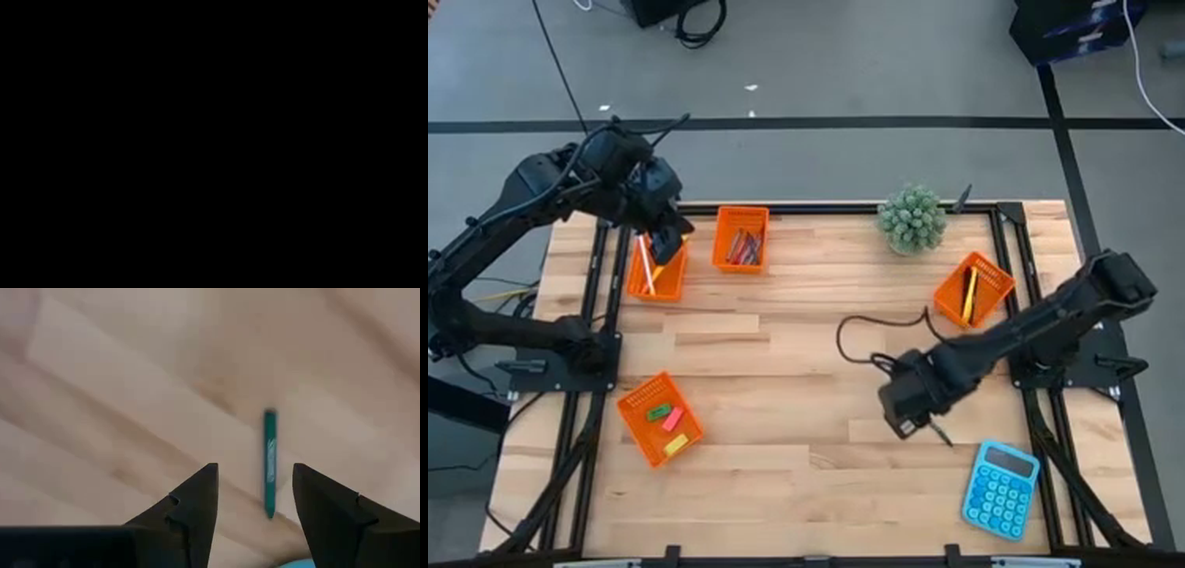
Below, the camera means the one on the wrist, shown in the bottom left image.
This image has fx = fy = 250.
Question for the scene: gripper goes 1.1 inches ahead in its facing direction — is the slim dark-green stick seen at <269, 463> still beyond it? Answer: yes
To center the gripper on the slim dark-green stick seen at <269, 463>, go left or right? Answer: right
